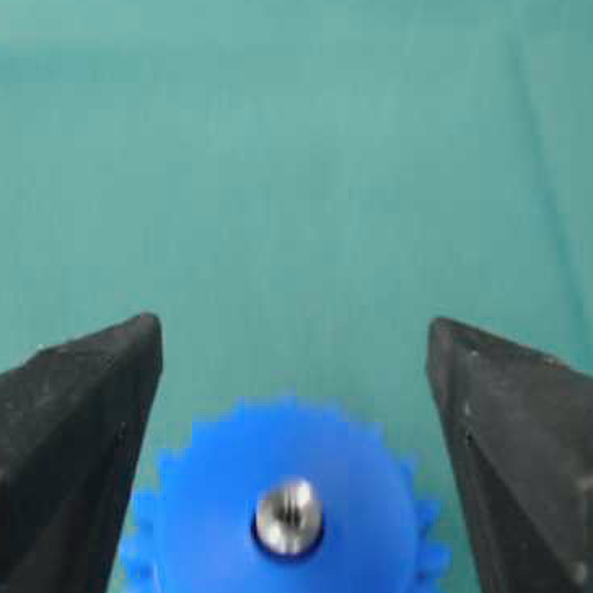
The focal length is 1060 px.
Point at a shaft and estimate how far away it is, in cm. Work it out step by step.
Pixel: (292, 513)
Endpoints: (288, 479), (288, 556)
Span in the image = 556 − 479 = 77 px
Real span ≈ 1.4 cm
Distance = focal length × real span ÷ span in the image = 1060 × 1.4 ÷ 77 = 19.3 cm
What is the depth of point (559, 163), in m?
0.293
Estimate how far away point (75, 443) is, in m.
0.119
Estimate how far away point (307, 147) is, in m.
0.293
